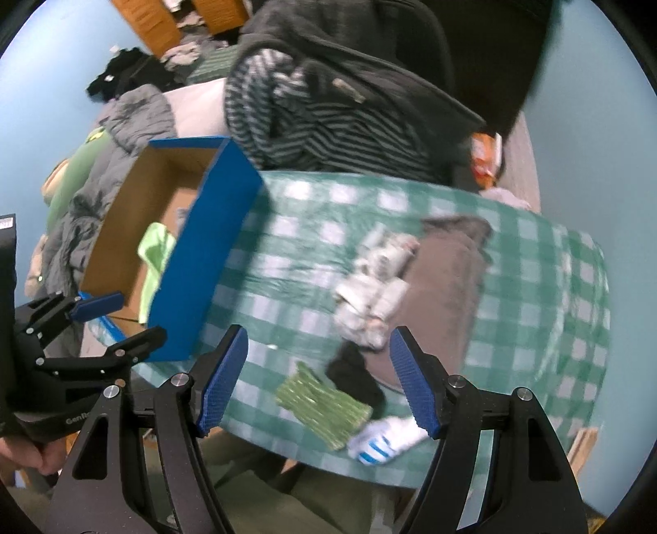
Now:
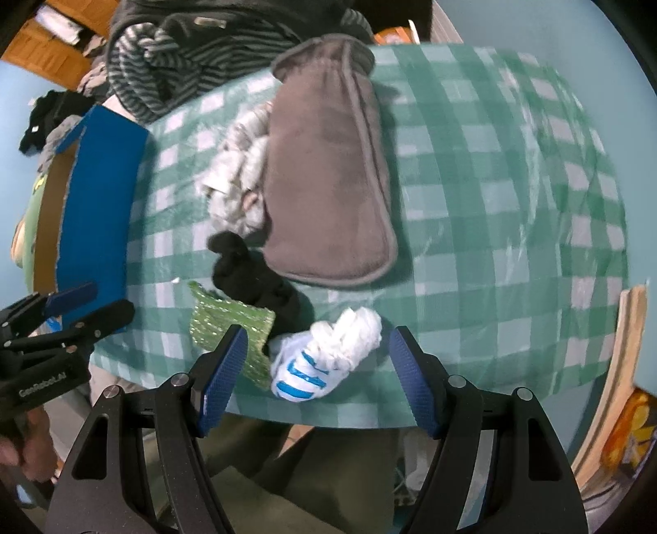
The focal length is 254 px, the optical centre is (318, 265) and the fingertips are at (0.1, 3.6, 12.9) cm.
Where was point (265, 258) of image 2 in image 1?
[366, 363]
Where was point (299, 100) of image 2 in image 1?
[440, 269]
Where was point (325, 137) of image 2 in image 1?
[446, 305]
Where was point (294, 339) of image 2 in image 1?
[375, 425]
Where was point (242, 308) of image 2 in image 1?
[349, 400]
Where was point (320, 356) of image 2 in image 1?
[394, 440]
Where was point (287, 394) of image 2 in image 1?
[364, 460]
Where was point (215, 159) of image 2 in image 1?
[354, 277]
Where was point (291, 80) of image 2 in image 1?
[436, 242]
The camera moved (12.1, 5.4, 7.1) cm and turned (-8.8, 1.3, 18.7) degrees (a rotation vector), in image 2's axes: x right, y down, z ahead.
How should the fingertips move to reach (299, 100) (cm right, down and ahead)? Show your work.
Same point in image 1: (440, 269)
Lens distortion: too large to triangulate
Estimated depth ≈ 16.1 cm
Right of the camera ≈ -1.4 cm
Down from the camera ≈ -12.4 cm
From the fingertips = (right, down, depth) − fingertips = (-1.4, -12.4, 16.1) − (0.1, 3.6, 12.9) = (-1.5, -16.0, 3.2) cm
Between the fingers? no
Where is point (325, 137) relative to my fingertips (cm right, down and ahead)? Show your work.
Same point in image 1: (446, 305)
Lens distortion: too large to triangulate
Estimated depth ≈ 16.4 cm
Right of the camera ≈ 0.5 cm
Down from the camera ≈ -9.1 cm
From the fingertips = (right, down, depth) − fingertips = (0.5, -9.1, 16.4) − (0.1, 3.6, 12.9) = (0.4, -12.7, 3.5) cm
Between the fingers? no
